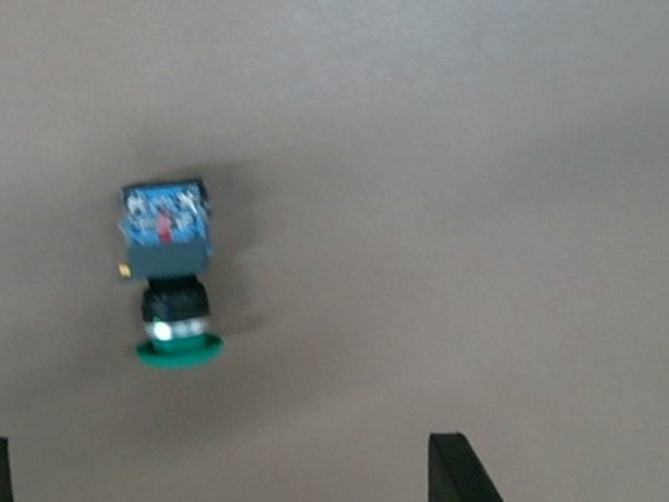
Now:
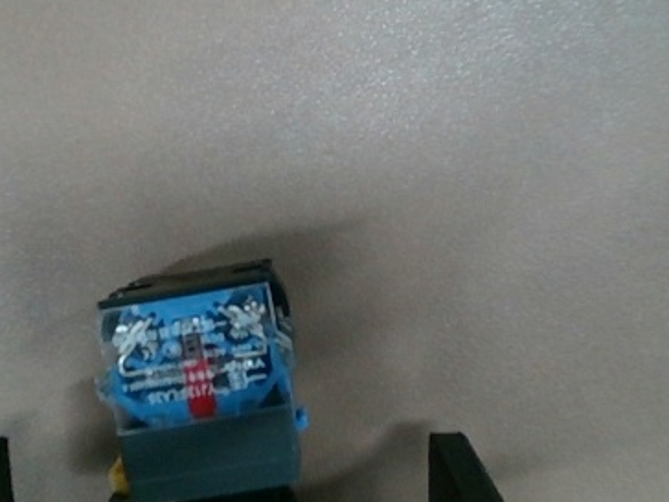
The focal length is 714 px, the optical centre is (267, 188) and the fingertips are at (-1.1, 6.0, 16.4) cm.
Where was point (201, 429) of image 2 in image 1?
[163, 247]
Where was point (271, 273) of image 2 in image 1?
[200, 181]
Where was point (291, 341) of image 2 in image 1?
[206, 212]
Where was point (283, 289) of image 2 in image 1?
[205, 188]
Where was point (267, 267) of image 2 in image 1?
[199, 178]
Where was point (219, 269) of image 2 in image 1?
[178, 179]
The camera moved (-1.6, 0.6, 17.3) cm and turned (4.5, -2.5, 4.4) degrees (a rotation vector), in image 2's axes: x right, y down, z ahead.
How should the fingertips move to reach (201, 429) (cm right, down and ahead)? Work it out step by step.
Match in image 1: (163, 247)
Lens distortion: small
Without the rotation = (163, 247) rotated by (-4.5, 2.5, -4.4) degrees = (201, 310)
Disparity in y = 310 − 429 = -119 px
Pixels from centre = 310 − 188 = 122 px
Depth = (focal length × move down − pixels from centre × move ahead) ÷ disparity = (714 × 0.6 − 122 × 17.3) ÷ (-119) = (428.4 − 2110.6) ÷ (-119) = -1682.2 ÷ (-119) = 14.1 cm
Right of the camera = (x − centre x) × depth ÷ focal length = (201 − 267) × 14.1 ÷ 714 = -1.3 cm
Down from the camera = (y − centre y) × depth ÷ focal length = (429 − 188) × 14.1 ÷ 714 = 4.8 cm
Offset = (right, down, depth) − fingertips = (-1.3, 4.8, 14.1) − (-1.1, 6.0, 16.4) = (-0.2, -1.2, -2.3) cm
Is that point where the fingertips would close? maybe
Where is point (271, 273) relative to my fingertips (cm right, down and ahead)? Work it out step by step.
Match in image 1: (200, 181)
Lens distortion: small
Without the rotation = (200, 181) rotated by (-4.5, 2.5, -4.4) degrees = (233, 241)
Disparity in x = 233 − 271 = -38 px
Pixels from centre = 233 − 267 = -34 px
Depth = (focal length × move right − pixels from centre × move ahead) ÷ disparity = (714 × (-1.6) − (-34) × 17.3) ÷ (-38) = (-1142.4 − (-588.2)) ÷ (-38) = -554.2 ÷ (-38) = 14.6 cm
Right of the camera = (x − centre x) × depth ÷ focal length = (271 − 267) × 14.6 ÷ 714 = 0.1 cm
Down from the camera = (y − centre y) × depth ÷ focal length = (273 − 188) × 14.6 ÷ 714 = 1.7 cm
Offset = (right, down, depth) − fingertips = (0.1, 1.7, 14.6) − (-1.1, 6.0, 16.4) = (1.2, -4.3, -1.8) cm
Is that point where the fingertips would close? no
